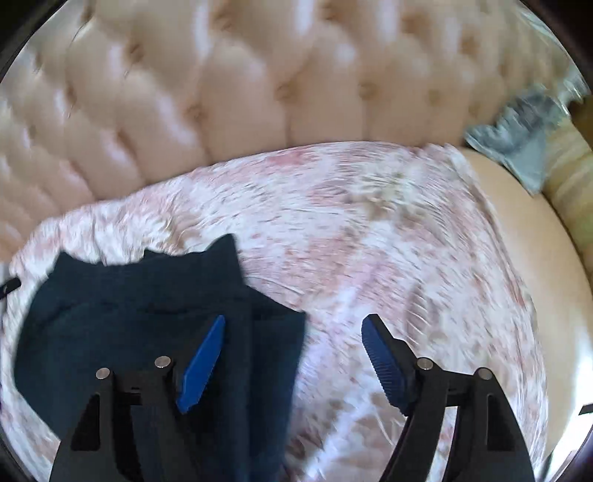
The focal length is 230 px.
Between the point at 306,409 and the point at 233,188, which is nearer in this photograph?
the point at 306,409

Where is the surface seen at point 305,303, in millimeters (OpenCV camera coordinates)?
(9, 37, 174)

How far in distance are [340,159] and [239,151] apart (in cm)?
16.7

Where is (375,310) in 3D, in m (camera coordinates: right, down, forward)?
(0.063, 0.043, 0.167)

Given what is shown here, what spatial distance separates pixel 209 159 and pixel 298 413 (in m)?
0.37

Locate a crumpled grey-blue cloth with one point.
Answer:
(519, 130)

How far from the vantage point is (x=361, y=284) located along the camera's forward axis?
180 millimetres

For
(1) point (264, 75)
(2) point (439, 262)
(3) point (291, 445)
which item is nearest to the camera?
(3) point (291, 445)

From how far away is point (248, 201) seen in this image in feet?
0.81

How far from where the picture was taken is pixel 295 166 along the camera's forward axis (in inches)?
11.04

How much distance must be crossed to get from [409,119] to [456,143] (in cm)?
14.6

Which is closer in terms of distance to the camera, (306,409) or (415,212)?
(306,409)

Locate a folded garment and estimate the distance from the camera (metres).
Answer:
(148, 326), 0.140 metres

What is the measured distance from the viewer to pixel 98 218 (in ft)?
0.94

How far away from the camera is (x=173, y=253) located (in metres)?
0.21

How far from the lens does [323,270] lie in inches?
7.43

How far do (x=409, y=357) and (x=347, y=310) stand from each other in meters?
0.10

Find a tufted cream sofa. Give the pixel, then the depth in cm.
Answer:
(241,85), 25.5 cm

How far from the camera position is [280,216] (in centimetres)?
22.7

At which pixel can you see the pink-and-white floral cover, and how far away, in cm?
[389, 241], 20.0 cm

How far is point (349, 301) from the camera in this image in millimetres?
173
